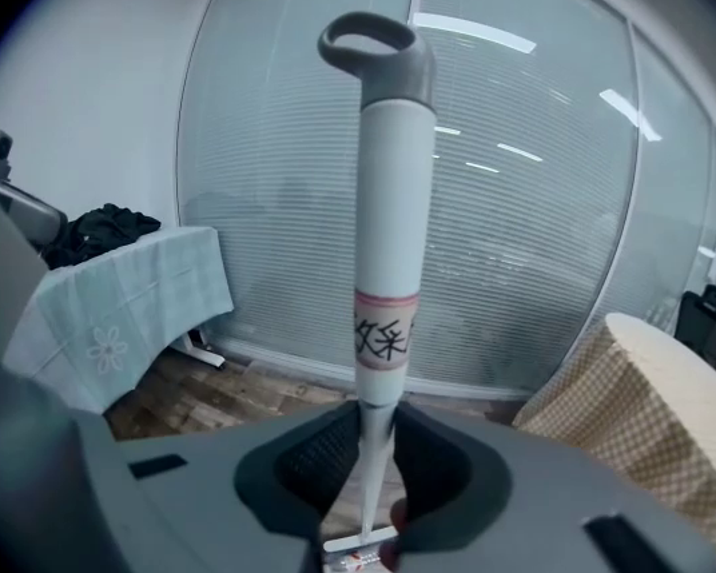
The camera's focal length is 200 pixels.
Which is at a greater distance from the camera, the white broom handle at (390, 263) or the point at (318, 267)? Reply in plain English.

Farther: the point at (318, 267)

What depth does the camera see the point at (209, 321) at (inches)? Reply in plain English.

Maybe 44.9 inches.

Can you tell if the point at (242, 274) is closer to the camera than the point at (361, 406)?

No

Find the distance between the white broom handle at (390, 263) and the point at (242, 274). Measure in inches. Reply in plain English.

roughly 41.8 inches

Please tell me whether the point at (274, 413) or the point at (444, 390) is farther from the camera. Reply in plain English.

The point at (444, 390) is farther.

